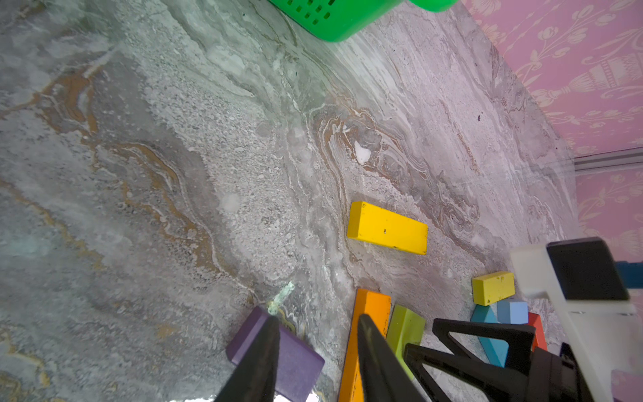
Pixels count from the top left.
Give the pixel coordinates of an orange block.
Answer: x=374, y=306
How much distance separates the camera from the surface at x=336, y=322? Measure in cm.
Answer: 18.1 cm
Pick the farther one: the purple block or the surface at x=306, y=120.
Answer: the surface at x=306, y=120
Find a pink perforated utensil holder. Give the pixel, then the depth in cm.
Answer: not found
